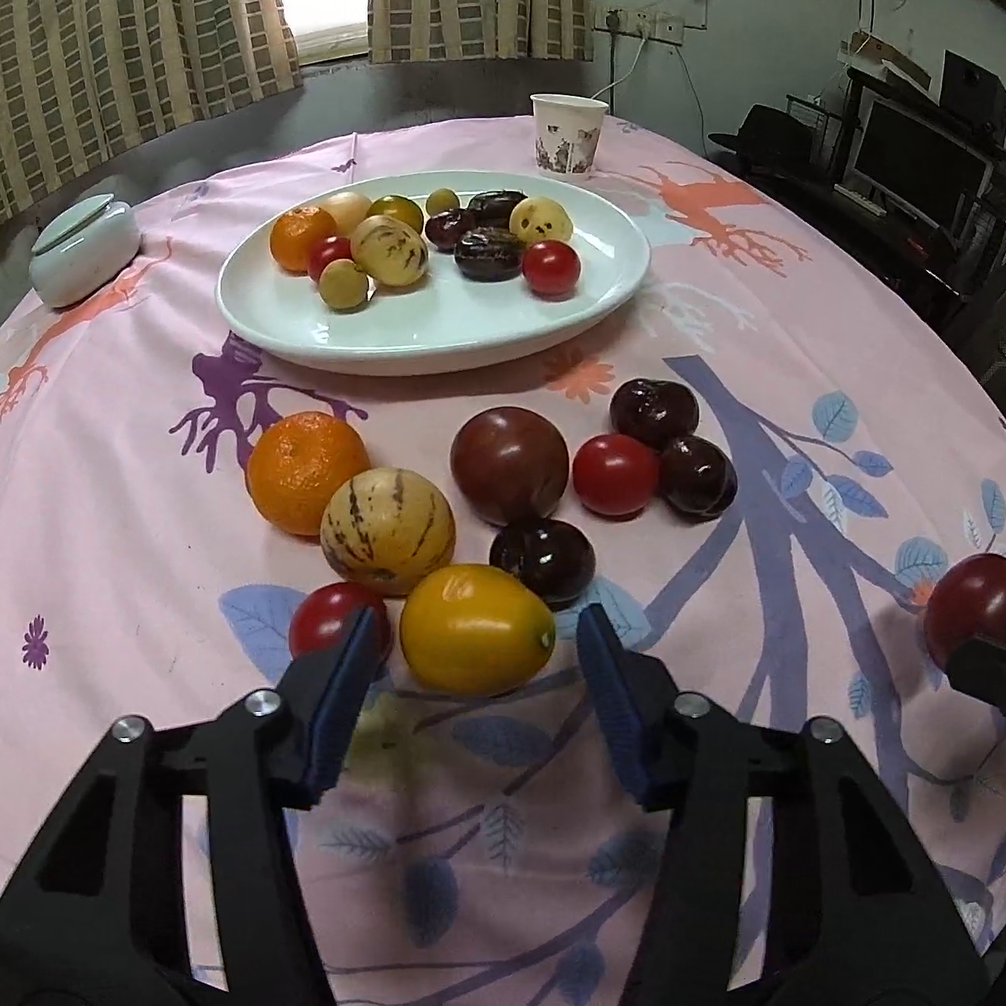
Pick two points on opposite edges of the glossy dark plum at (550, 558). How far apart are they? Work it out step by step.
Real span ~ 3.1 cm
Endpoints: (506, 526), (588, 586)
Span in the image = sqrt((588 - 506)**2 + (586 - 526)**2) = 102 px
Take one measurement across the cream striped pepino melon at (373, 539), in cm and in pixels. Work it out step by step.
Real span ~ 3.9 cm
Endpoints: (334, 570), (440, 490)
Span in the image = sqrt((440 - 334)**2 + (570 - 490)**2) = 133 px
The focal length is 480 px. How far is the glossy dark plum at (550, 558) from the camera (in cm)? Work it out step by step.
Depth = focal length * real span / span in the image = 480 * 3.1 / 102 = 14.6 cm
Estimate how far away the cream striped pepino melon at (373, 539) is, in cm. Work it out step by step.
Depth = focal length * real span / span in the image = 480 * 3.9 / 133 = 14.1 cm
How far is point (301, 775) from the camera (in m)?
0.06
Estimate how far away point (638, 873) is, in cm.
9.6
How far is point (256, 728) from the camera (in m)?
0.07
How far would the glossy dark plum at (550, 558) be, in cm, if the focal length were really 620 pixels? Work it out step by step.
Depth = focal length * real span / span in the image = 620 * 3.1 / 102 = 18.8 cm
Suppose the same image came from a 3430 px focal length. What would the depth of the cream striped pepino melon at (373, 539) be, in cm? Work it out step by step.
Depth = focal length * real span / span in the image = 3430 * 3.9 / 133 = 100.6 cm
